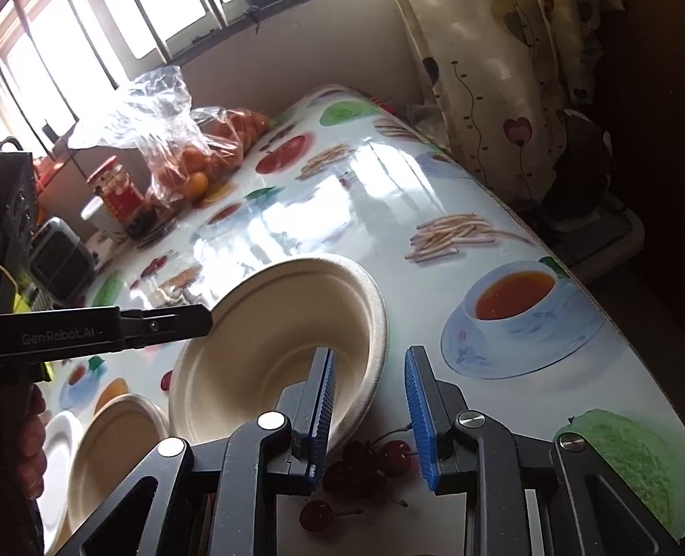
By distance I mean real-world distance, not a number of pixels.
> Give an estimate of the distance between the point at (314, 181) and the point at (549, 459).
33 centimeters
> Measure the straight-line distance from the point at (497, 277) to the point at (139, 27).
87 centimeters
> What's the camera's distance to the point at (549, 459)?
6 centimeters
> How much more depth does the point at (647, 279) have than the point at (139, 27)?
10 centimeters
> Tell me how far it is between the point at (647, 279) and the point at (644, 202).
23 centimeters
